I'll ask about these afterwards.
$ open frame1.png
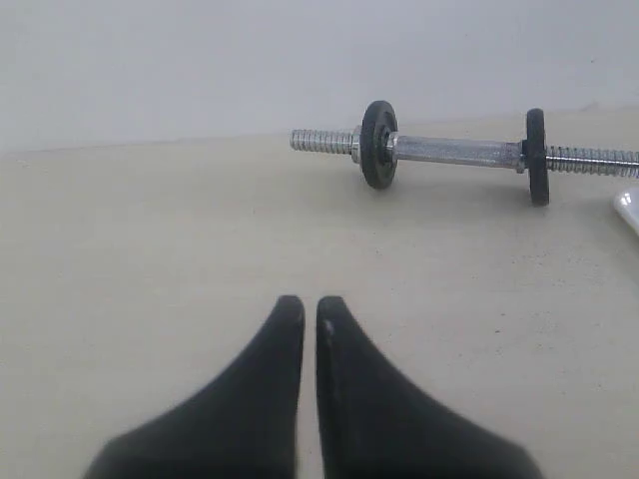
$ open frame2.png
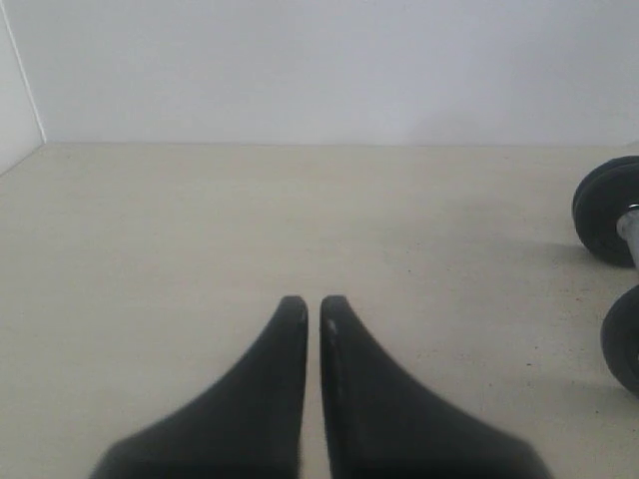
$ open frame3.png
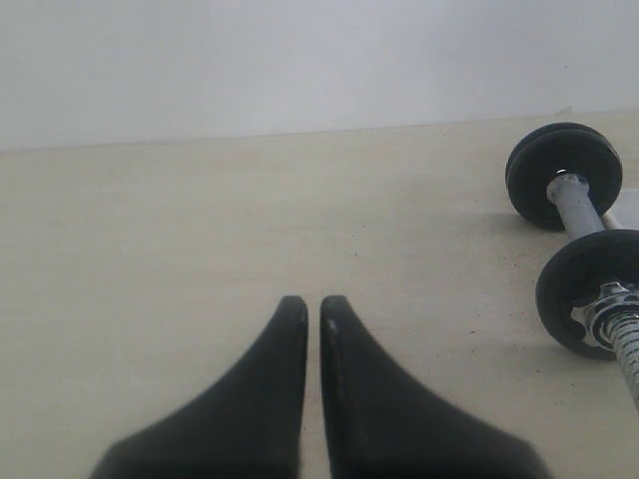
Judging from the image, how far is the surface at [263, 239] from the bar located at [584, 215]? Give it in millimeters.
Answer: About 249 millimeters
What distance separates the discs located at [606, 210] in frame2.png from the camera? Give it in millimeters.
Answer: About 384 millimeters
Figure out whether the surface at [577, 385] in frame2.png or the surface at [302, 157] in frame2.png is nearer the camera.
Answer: The surface at [577, 385] in frame2.png
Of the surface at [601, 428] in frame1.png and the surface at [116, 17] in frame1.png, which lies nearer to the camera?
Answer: The surface at [601, 428] in frame1.png
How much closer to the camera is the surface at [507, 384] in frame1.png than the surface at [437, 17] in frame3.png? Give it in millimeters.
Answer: 285 millimeters
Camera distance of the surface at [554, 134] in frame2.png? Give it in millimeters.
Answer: About 610 millimeters
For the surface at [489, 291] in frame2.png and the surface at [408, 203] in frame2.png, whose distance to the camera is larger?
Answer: The surface at [408, 203] in frame2.png
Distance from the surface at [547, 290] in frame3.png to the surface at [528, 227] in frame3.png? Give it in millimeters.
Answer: About 147 millimeters
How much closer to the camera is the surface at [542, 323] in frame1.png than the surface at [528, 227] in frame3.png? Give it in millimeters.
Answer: 105 millimeters
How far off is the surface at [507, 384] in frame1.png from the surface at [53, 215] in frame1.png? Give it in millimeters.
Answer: About 454 millimeters
